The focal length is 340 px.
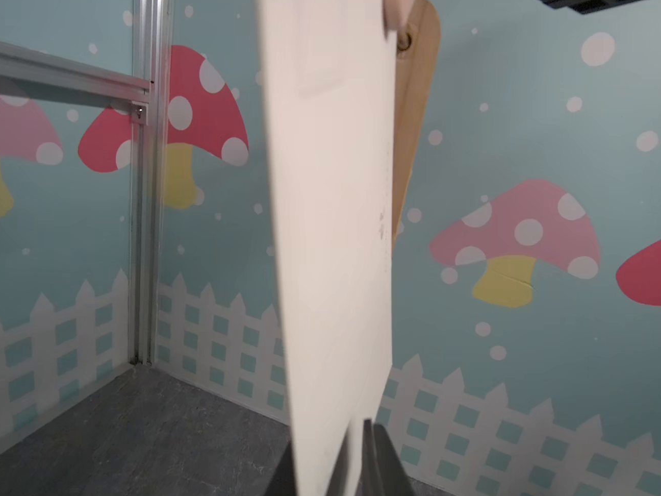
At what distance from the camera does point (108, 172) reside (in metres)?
0.516

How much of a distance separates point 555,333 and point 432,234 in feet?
0.658

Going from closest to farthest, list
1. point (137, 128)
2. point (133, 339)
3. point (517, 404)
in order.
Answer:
point (517, 404)
point (137, 128)
point (133, 339)

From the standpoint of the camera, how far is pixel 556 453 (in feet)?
1.563

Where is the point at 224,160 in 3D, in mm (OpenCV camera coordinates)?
(-163, -127, 532)

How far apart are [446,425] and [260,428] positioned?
0.285 m

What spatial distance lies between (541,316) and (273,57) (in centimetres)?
50.7

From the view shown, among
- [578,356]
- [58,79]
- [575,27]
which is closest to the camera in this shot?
[575,27]

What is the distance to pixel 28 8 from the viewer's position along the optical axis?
0.384 meters

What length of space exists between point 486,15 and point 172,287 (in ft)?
1.986

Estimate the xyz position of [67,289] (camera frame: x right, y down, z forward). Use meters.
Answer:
(-0.380, 0.057, 0.500)

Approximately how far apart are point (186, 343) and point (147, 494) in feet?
0.846

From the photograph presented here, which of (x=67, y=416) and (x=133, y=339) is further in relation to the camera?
(x=133, y=339)

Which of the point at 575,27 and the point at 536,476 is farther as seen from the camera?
the point at 536,476

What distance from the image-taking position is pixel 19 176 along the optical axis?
1.360ft

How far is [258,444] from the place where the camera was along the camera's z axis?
500 millimetres

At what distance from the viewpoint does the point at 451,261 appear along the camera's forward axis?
46.5 centimetres

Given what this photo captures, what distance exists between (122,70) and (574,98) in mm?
593

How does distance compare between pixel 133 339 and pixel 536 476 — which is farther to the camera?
pixel 133 339

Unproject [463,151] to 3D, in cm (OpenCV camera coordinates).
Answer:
(16.9, -11.5, 43.1)

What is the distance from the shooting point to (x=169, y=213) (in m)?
0.584

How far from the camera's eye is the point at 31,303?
45.8 cm

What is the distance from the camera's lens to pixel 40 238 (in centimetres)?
45.0
